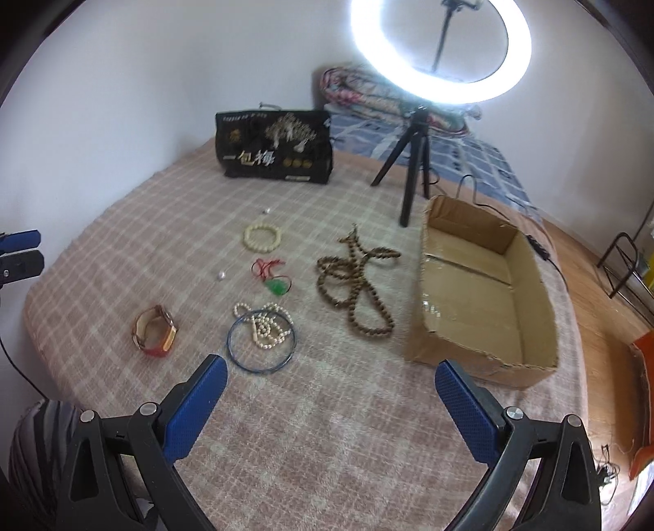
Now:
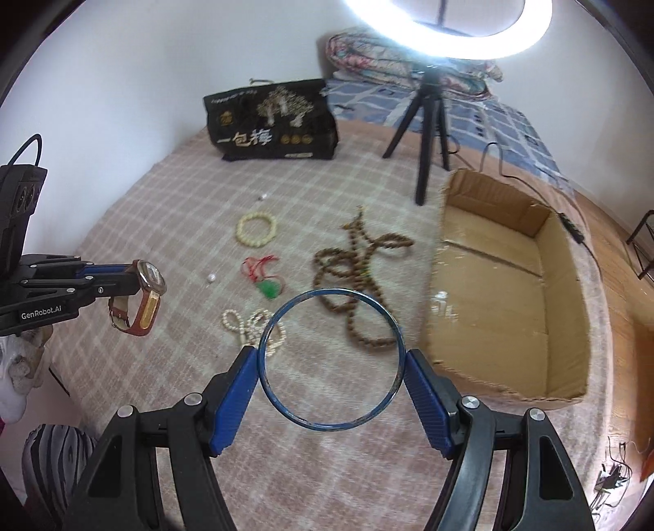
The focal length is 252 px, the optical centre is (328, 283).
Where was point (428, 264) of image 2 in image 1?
[413, 272]
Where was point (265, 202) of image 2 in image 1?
[269, 215]
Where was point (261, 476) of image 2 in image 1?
[273, 456]
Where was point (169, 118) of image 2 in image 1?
[175, 130]
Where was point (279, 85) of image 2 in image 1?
[288, 113]
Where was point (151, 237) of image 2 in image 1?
[156, 237]
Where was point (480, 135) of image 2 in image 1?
[457, 169]
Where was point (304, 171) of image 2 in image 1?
[303, 192]
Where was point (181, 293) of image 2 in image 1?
[190, 288]
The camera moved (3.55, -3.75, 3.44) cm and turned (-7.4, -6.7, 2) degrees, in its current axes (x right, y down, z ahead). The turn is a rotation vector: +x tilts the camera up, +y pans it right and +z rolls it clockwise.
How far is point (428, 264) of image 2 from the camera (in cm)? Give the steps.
Match in image 1: (413, 272)
Lens distortion: small
With the camera's turn undone = (413, 272) rotated by (7.4, 6.7, -2) degrees = (448, 234)
Shift in y = 234 - 264 = -30 px
Pixels from centre = 234 - 283 = -49 px
Depth = (focal length × move down - pixels from centre × move ahead) / shift = (252 × (-3.75) - (-49) × 3.44) / (-30) = (-945 - (-168.56)) / (-30) = -776.44 / (-30) = 25.9 cm
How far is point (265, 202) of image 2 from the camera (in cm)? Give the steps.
Match in image 1: (269, 215)
Lens distortion: small
With the camera's turn undone = (269, 215) rotated by (7.4, 6.7, -2) degrees = (295, 182)
Shift in x = 295 - 265 = 30 px
Pixels from centre = 295 - 328 = -33 px
Depth = (focal length × move right - pixels from centre × move ahead) / shift = (252 × 3.55 - (-33) × 3.44) / 30 = (894.6 - (-113.52)) / 30 = 1008.12 / 30 = 33.6 cm
